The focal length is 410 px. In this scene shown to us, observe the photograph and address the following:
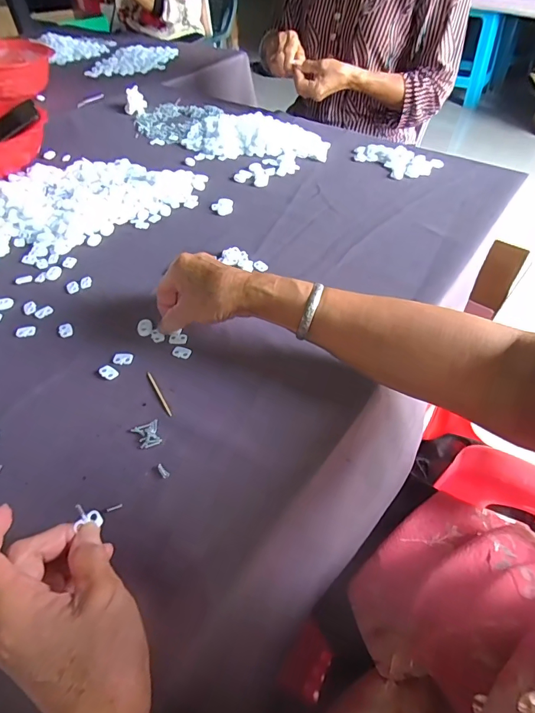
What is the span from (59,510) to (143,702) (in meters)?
0.155

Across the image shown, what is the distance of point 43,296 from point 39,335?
2.62 inches

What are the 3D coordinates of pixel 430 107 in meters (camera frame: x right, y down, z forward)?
(0.345, -0.530, 0.867)

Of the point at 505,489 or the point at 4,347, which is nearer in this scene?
the point at 505,489

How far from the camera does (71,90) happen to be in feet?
3.572

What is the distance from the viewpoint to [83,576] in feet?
0.788

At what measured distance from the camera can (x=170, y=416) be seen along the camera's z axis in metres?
0.371

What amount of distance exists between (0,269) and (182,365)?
0.308 metres

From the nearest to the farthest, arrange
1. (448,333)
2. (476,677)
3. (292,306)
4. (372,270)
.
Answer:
(476,677) → (448,333) → (292,306) → (372,270)

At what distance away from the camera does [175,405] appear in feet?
1.246

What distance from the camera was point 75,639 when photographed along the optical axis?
0.682 feet

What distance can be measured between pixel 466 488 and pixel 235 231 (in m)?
0.427

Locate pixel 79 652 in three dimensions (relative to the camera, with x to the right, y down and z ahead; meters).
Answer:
(-0.096, 0.150, 0.208)

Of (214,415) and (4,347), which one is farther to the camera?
(4,347)

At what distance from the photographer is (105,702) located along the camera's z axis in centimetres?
19.9

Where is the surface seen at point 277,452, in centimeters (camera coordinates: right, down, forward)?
(0.8, 8.1, 34.7)

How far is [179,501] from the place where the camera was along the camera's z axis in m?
0.318

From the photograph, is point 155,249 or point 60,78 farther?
point 60,78

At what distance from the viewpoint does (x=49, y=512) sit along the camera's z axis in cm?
31.7

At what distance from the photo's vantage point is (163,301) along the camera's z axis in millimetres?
438

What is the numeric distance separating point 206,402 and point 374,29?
0.872 meters

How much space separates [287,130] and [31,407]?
2.233 feet

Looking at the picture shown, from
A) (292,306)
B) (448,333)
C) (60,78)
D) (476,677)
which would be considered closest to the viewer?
(476,677)
